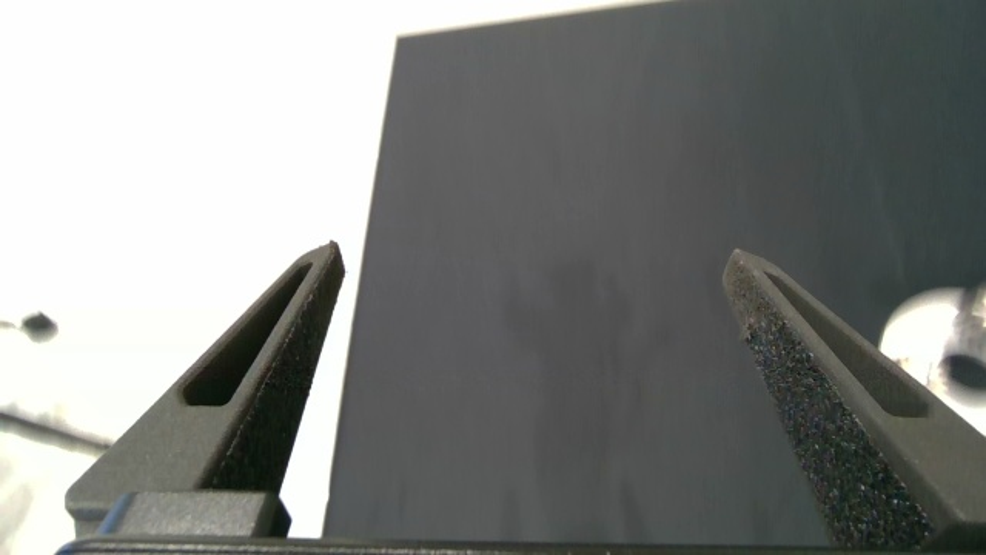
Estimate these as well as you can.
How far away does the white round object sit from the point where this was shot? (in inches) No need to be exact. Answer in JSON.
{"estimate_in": 18}
